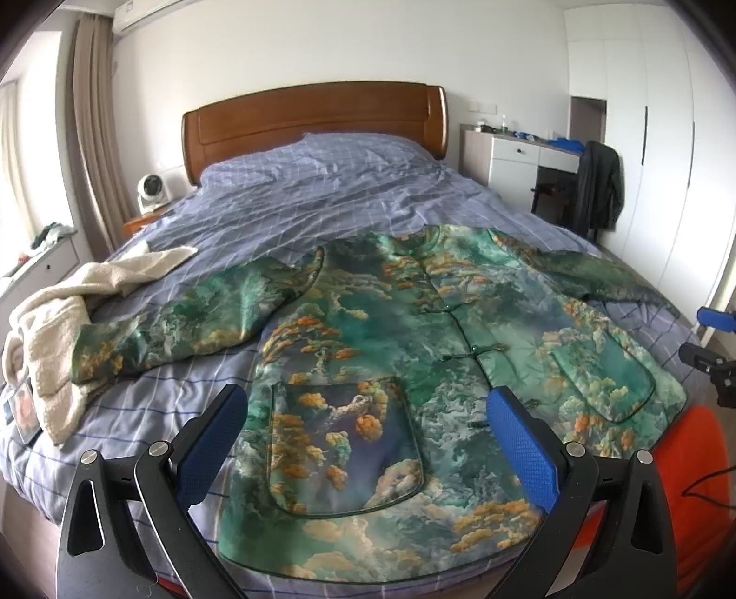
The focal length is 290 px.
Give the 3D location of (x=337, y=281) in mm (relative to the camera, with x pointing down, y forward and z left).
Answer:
(-30, 479, 50)

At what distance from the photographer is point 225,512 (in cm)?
17.2

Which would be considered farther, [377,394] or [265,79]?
[265,79]

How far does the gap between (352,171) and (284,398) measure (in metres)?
1.353

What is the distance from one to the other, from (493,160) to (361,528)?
1.978m

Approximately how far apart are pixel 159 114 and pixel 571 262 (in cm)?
256.5

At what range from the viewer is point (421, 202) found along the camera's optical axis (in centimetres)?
93.2

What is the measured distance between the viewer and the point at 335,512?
0.188m

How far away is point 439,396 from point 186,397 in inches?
12.26

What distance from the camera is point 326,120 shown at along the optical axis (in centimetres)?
161.7

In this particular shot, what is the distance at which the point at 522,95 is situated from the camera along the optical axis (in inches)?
67.63

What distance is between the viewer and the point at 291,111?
5.072 ft

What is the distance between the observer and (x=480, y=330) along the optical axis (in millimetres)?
369

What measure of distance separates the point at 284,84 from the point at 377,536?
7.290 feet

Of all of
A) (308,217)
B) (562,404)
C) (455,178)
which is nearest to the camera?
(562,404)

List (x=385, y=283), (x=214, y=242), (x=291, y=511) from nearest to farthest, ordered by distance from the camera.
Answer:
1. (x=291, y=511)
2. (x=385, y=283)
3. (x=214, y=242)

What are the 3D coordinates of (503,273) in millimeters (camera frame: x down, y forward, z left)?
(-48, 487, -250)

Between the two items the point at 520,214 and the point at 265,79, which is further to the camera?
the point at 265,79

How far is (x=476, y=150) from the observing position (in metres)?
1.755

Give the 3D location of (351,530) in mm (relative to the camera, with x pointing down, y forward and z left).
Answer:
(184, 175, 13)

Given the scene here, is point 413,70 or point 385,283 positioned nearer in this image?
point 385,283

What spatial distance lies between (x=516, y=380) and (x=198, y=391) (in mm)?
392

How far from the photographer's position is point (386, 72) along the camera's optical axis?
5.141ft
